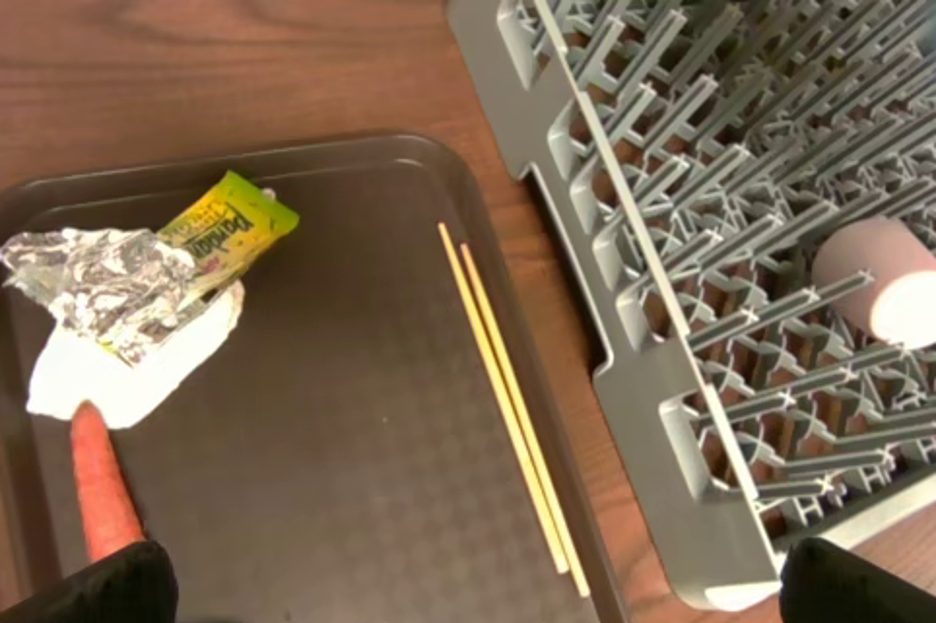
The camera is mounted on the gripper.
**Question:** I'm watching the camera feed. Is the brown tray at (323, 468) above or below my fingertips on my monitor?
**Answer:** Above.

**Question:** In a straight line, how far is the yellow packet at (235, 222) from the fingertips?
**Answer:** Approximately 32.9cm.

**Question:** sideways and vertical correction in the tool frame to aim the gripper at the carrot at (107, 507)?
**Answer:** Left: 18.6cm; down: 13.6cm.

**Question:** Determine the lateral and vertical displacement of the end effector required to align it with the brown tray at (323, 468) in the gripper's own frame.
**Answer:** Left: 9.2cm; down: 15.3cm.

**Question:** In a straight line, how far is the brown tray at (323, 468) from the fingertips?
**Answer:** Approximately 29.1cm.

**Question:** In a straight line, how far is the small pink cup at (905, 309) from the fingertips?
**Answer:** Approximately 42.1cm.

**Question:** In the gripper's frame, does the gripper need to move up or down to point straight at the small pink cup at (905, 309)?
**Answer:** Down.

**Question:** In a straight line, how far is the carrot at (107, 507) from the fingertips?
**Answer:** Approximately 28.9cm.

